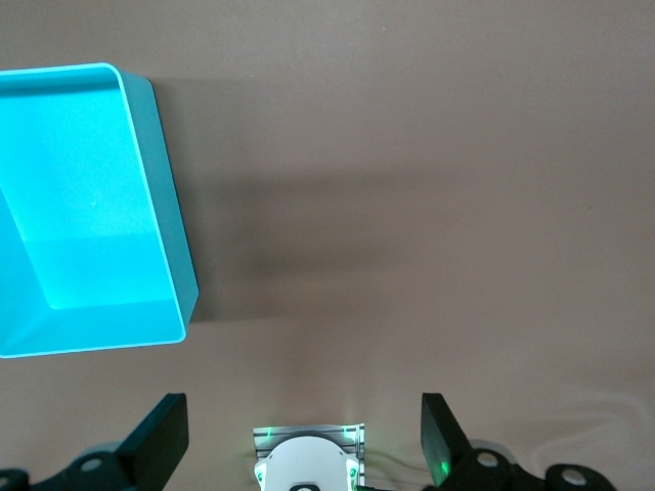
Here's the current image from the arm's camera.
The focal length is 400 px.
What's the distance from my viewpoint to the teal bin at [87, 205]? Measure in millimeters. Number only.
525
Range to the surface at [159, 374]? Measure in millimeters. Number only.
639
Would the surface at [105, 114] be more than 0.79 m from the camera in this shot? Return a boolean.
False
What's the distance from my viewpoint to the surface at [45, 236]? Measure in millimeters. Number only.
539
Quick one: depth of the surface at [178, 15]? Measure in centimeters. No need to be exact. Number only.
45
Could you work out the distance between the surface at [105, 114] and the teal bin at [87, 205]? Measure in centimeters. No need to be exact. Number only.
13
